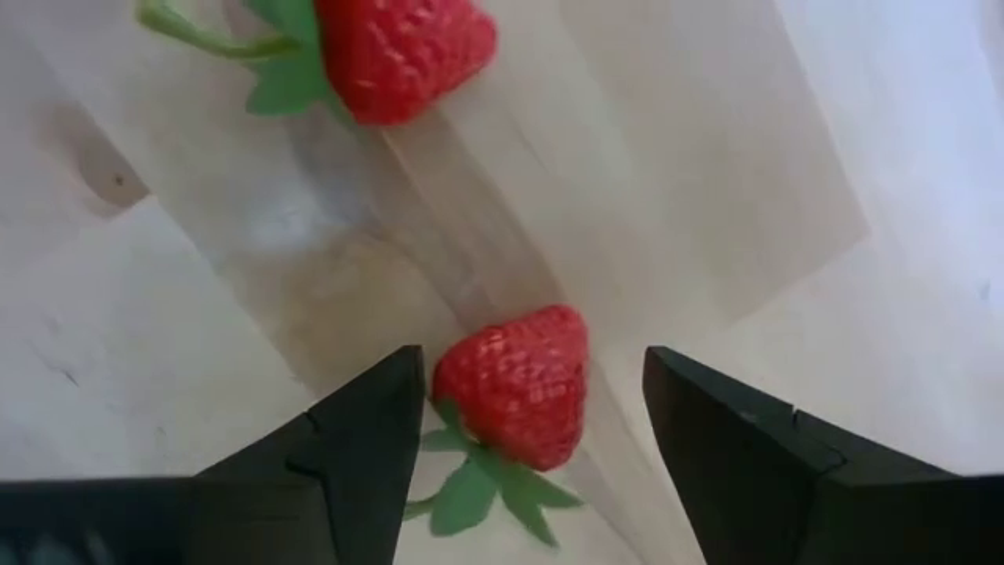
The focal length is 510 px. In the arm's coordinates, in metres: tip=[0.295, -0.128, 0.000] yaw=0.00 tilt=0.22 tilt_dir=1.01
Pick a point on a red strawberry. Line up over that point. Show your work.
Red strawberry: pixel (516, 385)
Where the gripper would land: (549, 368)
Error right in the image ≈ -0.008 m
Error up in the image ≈ 0.000 m
Image right, in the arm's axes = (cos(yaw), sin(yaw)) = (cos(0.00), sin(0.00)) = (1.000, 0.000)
Image up, in the arm's axes = (-sin(yaw), cos(yaw)) = (0.000, 1.000)
Move = error right × image right + error up × image up = -0.008 × (1.000, 0.000) + 0.000 × (0.000, 1.000) = (-0.008, 0.000) m
Goal = tip + move = (0.295, -0.128) + (-0.008, 0.000) = (0.287, -0.128) m
Distance to move = √((-0.008)² + 0.000²) = 0.008 m
Lined up before moving (within 0.02 m)? 0.008 < 0.02, so yes
